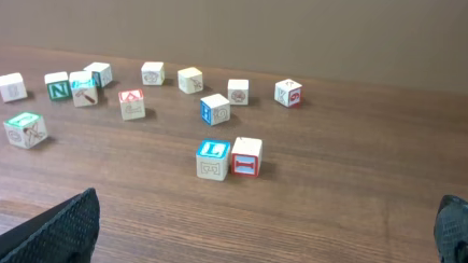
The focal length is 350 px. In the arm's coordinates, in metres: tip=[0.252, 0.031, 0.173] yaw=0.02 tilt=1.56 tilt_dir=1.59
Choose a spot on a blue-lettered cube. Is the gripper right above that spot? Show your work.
Blue-lettered cube: pixel (214, 149)
Where the gripper would land: below the image
Gap right in the image ≈ -0.051 m
Gap up in the image ≈ 0.240 m
Image right, in the arm's axes = (cos(yaw), sin(yaw)) = (cos(0.02), sin(0.02)) = (1.000, 0.020)
Image up, in the arm's axes = (-sin(yaw), cos(yaw)) = (-0.020, 1.000)
Move = gap right × image right + gap up × image up = -0.051 × (1.000, 0.020) + 0.240 × (-0.020, 1.000) = (-0.056, 0.239) m
New position = tip + move = (0.252, 0.031) + (-0.056, 0.239) = (0.196, 0.270) m
Length of the move = √((-0.056)² + 0.239²) = 0.245 m
Lined up (within 0.02 m)? 0.245 ≥ 0.02, so no
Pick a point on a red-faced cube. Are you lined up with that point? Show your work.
Red-faced cube: pixel (245, 161)
Where the gripper would land: below the image
Gap right in the image ≈ -0.016 m
Gap up in the image ≈ 0.235 m
Image right, in the arm's axes = (cos(yaw), sin(yaw)) = (cos(0.02), sin(0.02)) = (1.000, 0.020)
Image up, in the arm's axes = (-sin(yaw), cos(yaw)) = (-0.020, 1.000)
Move = gap right × image right + gap up × image up = -0.016 × (1.000, 0.020) + 0.235 × (-0.020, 1.000) = (-0.021, 0.235) m
New position = tip + move = (0.252, 0.031) + (-0.021, 0.235) = (0.231, 0.266) m
Length of the move = √((-0.021)² + 0.235²) = 0.236 m
Lined up (within 0.02 m)? 0.236 ≥ 0.02, so no
